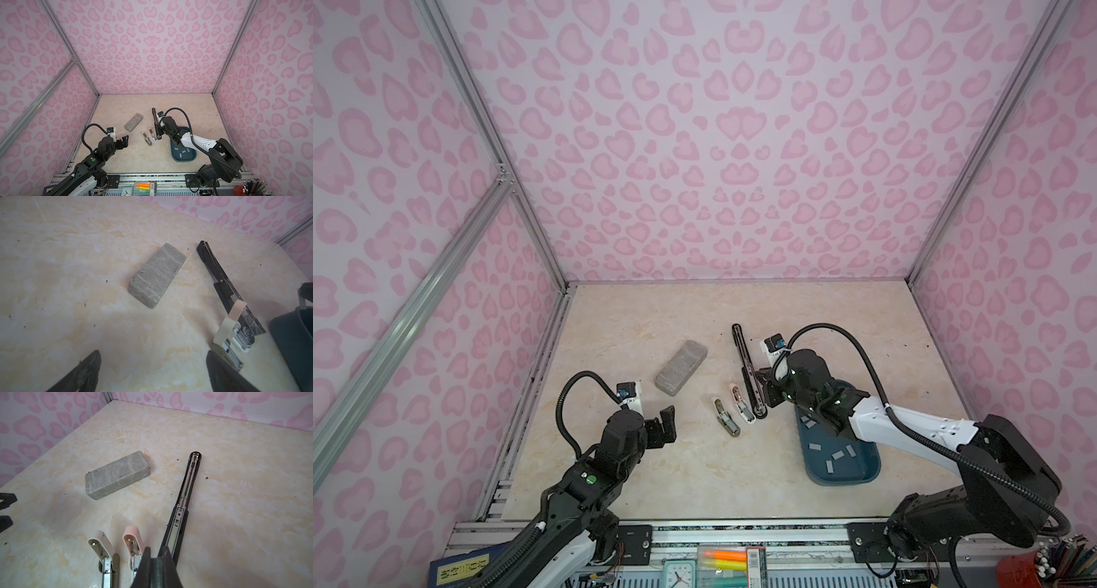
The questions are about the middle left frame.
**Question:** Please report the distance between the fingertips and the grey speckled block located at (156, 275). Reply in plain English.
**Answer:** Measured at the fingertips, my distance to the grey speckled block located at (156, 275) is 15 cm.

